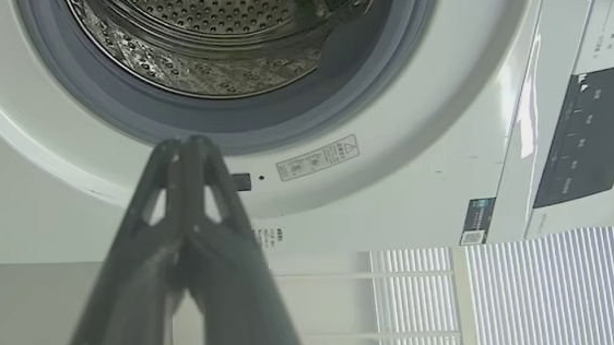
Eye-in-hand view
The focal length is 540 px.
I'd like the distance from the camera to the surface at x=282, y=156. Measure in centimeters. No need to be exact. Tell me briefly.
Maybe 54 cm.
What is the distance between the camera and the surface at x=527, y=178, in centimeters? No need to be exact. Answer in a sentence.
The depth is 56 cm.
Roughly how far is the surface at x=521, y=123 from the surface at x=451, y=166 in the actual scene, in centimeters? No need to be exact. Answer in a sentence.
They're about 7 cm apart.
